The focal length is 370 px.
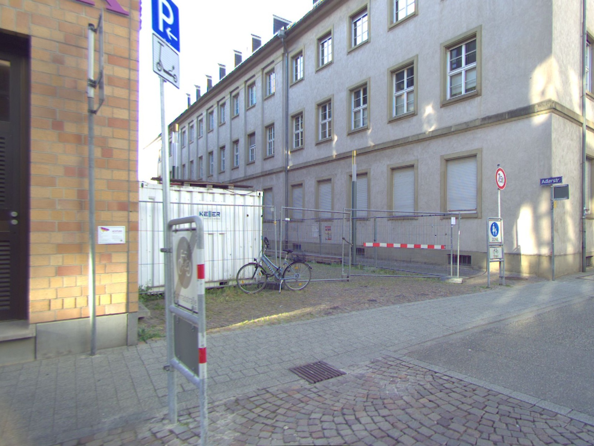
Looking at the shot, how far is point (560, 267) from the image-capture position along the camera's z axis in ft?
37.0

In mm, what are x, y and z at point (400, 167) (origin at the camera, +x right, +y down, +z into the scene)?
(4565, -2365, 15920)

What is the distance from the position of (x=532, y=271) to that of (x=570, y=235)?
224 cm

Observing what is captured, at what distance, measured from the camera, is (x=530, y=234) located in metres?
11.2

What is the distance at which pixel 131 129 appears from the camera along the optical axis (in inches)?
193

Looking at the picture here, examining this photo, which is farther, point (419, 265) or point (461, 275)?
point (419, 265)

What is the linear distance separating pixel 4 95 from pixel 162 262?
325 cm

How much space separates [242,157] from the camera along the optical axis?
1112 inches

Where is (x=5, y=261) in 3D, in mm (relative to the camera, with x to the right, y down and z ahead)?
(-3387, 431, 4450)

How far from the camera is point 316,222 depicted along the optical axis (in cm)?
1695

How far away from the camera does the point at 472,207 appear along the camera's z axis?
1311 cm

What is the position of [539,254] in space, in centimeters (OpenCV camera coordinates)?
(755, 95, 1098)

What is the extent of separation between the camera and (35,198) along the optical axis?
4.32m

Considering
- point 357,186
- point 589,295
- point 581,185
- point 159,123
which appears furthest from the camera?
point 357,186

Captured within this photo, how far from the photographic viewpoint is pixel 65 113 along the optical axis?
176 inches

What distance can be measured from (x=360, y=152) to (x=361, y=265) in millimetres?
6329

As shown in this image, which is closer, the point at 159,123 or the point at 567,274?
the point at 159,123

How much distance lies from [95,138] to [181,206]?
148 inches

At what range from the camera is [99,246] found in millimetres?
4618

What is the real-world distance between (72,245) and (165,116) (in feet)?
7.66

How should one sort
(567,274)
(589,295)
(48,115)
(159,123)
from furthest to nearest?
(567,274), (589,295), (48,115), (159,123)

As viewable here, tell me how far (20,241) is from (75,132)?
56.0 inches

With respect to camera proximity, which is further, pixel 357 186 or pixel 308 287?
pixel 357 186
